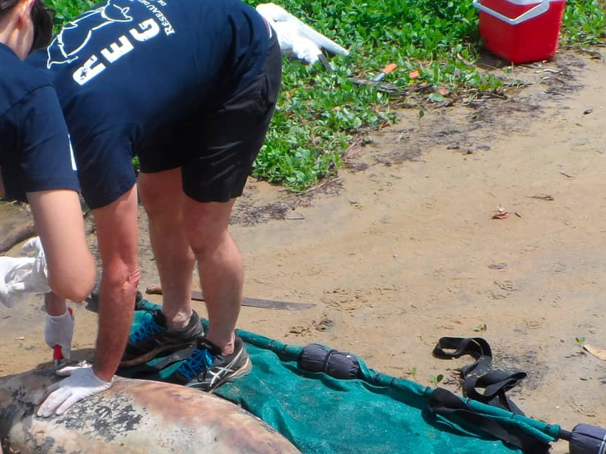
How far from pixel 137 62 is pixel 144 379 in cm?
124

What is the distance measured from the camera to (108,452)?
280 cm

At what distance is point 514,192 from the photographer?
512 centimetres

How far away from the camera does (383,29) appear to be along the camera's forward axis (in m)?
6.96

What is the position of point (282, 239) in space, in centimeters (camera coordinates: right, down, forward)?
(-10, 6, 480)

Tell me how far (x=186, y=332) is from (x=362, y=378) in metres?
0.68

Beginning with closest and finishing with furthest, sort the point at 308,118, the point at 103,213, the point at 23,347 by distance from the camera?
1. the point at 103,213
2. the point at 23,347
3. the point at 308,118

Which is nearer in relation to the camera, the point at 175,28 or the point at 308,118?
the point at 175,28

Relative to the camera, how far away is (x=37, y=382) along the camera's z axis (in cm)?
306

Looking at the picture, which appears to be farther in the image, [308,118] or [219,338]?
[308,118]

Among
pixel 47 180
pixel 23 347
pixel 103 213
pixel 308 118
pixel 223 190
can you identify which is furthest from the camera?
pixel 308 118

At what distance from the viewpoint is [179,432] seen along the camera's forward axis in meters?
2.77

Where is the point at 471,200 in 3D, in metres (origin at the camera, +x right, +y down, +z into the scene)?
(0.85, -0.14, 5.08)

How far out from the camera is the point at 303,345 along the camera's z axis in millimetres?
3981

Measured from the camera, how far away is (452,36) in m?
6.91

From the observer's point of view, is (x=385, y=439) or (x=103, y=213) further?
(x=385, y=439)

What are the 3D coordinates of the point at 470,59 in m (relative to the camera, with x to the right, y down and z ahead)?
(1.12, -1.12, 6.77)

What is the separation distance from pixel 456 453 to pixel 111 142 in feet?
5.02

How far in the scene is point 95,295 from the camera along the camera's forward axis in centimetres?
401

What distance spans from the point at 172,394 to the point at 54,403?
0.36 m

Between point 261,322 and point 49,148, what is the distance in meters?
2.30

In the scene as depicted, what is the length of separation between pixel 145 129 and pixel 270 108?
62cm

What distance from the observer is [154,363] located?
3.65m
